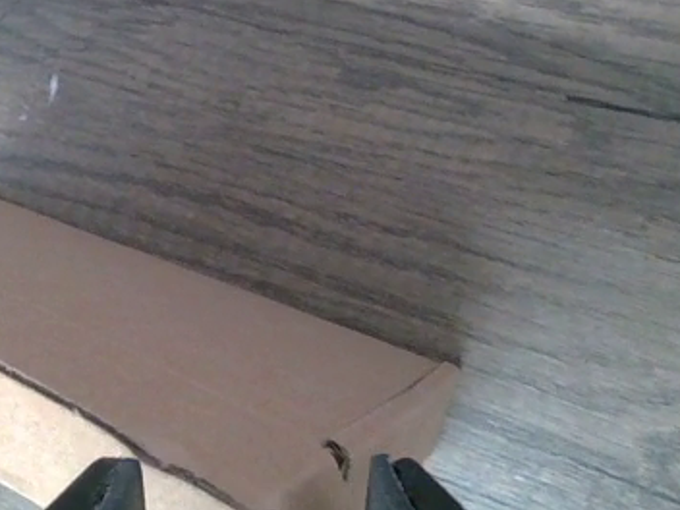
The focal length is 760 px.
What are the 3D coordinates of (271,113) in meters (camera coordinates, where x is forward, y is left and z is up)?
(0.261, 0.024, 0.050)

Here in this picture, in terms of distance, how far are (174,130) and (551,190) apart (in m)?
0.131

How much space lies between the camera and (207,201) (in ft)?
0.870

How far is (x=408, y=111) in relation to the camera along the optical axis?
0.249 metres

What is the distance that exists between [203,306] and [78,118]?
115 mm

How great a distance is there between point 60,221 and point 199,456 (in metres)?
0.193

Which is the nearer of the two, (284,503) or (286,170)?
(284,503)

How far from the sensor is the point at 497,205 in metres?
0.240

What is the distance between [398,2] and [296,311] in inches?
4.25

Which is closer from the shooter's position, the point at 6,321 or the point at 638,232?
the point at 6,321

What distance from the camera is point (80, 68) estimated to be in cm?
28.2

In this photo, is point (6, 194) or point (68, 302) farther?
point (6, 194)

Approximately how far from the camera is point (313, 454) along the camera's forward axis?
12.5cm

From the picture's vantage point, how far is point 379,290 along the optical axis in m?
0.248

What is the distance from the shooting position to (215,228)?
0.865 ft

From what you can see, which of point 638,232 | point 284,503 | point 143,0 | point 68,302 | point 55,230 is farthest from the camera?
point 143,0

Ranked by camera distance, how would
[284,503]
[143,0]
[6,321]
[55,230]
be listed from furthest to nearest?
1. [143,0]
2. [55,230]
3. [6,321]
4. [284,503]

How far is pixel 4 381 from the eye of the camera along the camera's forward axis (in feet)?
0.400

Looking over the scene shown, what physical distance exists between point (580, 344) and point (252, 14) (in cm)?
15.5

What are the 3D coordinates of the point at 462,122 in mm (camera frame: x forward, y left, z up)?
(244, -38, 42)

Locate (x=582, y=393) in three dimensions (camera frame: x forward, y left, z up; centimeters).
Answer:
(23.1, -7.0, -4.0)

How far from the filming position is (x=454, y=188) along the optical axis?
244mm

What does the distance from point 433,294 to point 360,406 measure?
8.9 centimetres
